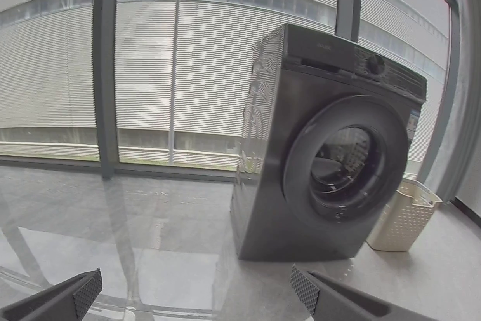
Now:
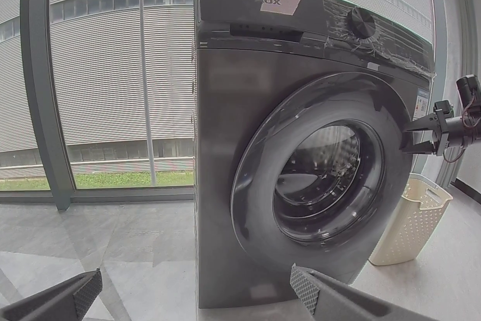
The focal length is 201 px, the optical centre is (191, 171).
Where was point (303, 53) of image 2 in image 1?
[338, 80]
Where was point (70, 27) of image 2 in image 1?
[137, 18]
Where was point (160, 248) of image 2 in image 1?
[201, 215]
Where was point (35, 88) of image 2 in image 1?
[102, 67]
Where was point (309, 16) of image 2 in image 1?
[345, 58]
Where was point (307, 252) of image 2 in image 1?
[325, 217]
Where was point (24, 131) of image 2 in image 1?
[78, 105]
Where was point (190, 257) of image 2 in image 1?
[226, 224]
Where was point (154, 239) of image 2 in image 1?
[195, 208]
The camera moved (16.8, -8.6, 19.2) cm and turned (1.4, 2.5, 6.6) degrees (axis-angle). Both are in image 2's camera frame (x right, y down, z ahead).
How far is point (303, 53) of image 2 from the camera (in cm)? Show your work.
Match in image 1: (338, 80)
Lens distortion: too large to triangulate
Depth by eye ≈ 27.2 cm
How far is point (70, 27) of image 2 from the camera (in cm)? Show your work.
Match in image 1: (137, 18)
Lens distortion: too large to triangulate
Depth by eye ≈ 82.2 cm
